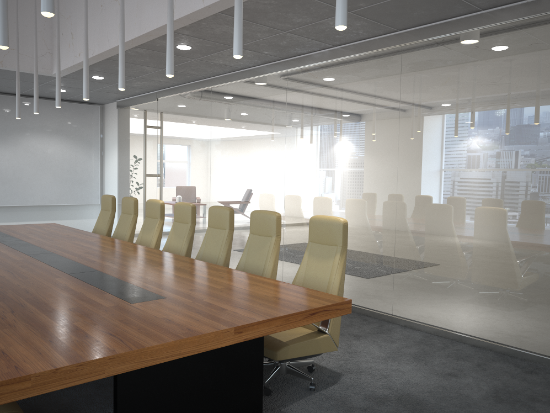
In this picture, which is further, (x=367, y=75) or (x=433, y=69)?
(x=367, y=75)

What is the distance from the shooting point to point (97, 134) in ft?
40.3

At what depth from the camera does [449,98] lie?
537cm

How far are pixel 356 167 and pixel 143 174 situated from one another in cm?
560

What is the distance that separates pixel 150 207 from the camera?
22.5 ft

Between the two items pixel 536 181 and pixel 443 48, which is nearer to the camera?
pixel 536 181

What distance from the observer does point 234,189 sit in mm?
8342

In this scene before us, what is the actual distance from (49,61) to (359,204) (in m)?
6.13

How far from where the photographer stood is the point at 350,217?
21.2 feet

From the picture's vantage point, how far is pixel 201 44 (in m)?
6.54

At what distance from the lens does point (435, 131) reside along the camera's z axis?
5.51 meters

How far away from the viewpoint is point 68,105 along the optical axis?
11.8 m

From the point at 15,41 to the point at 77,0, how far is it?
4.83ft

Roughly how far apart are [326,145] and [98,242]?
10.6ft

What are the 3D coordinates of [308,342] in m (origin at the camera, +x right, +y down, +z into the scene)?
(0.27, 1.09, 3.95)

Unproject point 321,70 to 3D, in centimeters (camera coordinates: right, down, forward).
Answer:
(65, -188, 677)

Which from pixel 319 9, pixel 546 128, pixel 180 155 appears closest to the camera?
pixel 546 128

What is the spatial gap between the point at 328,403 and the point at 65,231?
495 cm

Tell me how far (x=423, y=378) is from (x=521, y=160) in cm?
231

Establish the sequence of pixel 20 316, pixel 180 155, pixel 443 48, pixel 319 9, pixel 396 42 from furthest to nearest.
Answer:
pixel 180 155
pixel 396 42
pixel 443 48
pixel 319 9
pixel 20 316

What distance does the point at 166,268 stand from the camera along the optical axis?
14.7 ft

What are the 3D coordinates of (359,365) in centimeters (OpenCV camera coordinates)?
(80, 150, 460)

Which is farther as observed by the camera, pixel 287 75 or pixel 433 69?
pixel 287 75
